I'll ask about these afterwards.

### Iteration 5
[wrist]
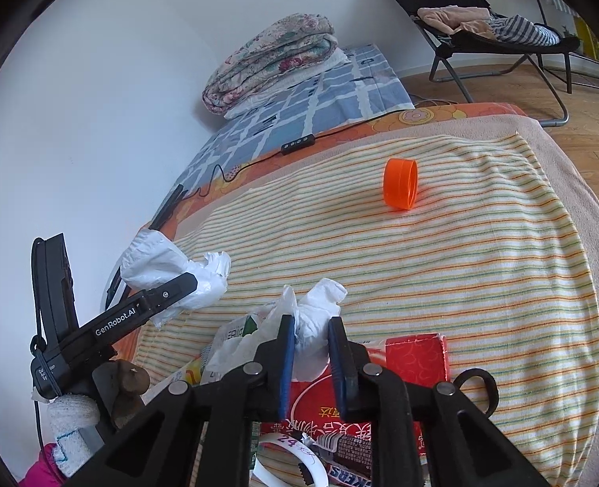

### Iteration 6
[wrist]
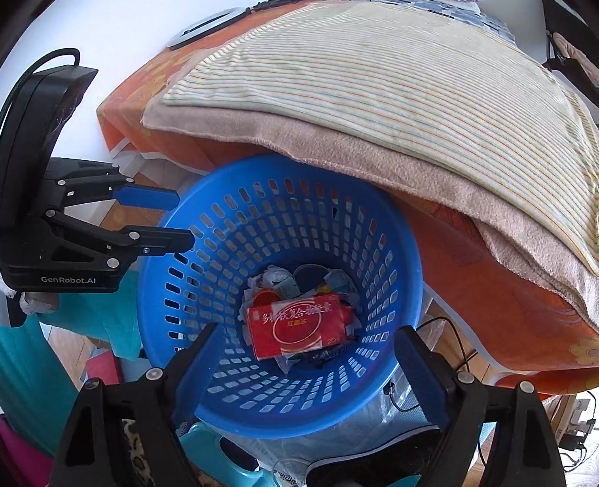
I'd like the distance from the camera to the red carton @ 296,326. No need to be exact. 32 centimeters
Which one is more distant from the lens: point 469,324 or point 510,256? point 469,324
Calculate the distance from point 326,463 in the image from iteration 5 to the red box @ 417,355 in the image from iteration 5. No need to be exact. 9 centimeters
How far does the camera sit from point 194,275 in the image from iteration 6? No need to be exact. 28 centimeters
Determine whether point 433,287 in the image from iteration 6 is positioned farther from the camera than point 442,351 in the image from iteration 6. no
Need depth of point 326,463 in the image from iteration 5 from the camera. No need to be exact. 10 centimeters
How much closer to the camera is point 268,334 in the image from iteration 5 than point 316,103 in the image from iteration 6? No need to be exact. 5 centimeters
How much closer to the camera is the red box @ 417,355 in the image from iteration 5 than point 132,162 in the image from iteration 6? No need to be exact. 56 centimeters
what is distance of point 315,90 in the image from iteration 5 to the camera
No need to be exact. 76 centimeters
